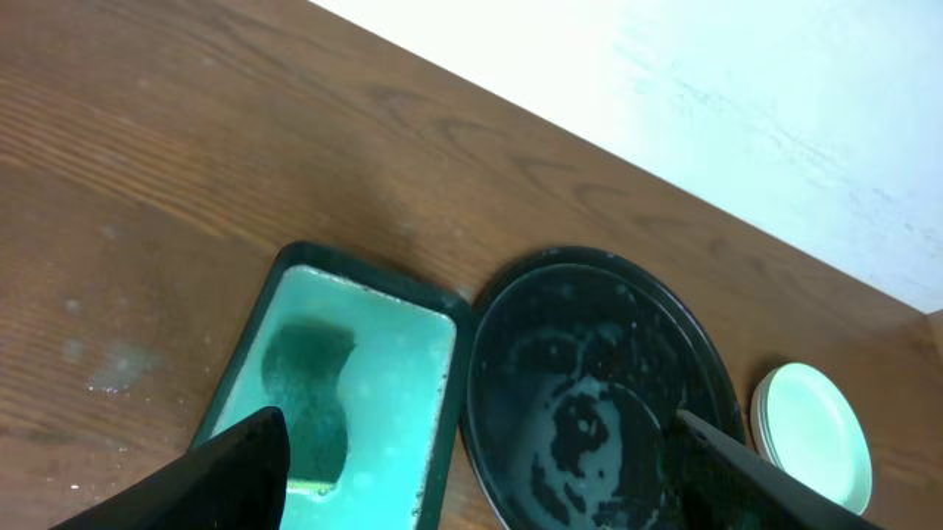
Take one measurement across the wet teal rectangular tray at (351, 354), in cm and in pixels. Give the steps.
True span ≈ 19.7 cm
Edge pixels: (230, 360), (453, 442)
Apparent span = √((453 - 230)² + (442 - 360)²) = 238 px
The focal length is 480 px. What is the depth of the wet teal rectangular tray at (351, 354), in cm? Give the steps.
Depth = focal length · true span / apparent span = 480 · 19.7 / 238 = 39.7 cm
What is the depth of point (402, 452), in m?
0.41
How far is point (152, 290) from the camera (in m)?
0.38
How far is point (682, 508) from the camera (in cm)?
8.7
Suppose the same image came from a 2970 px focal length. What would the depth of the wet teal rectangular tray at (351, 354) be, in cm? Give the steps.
Depth = focal length · true span / apparent span = 2970 · 19.7 / 238 = 245.8 cm
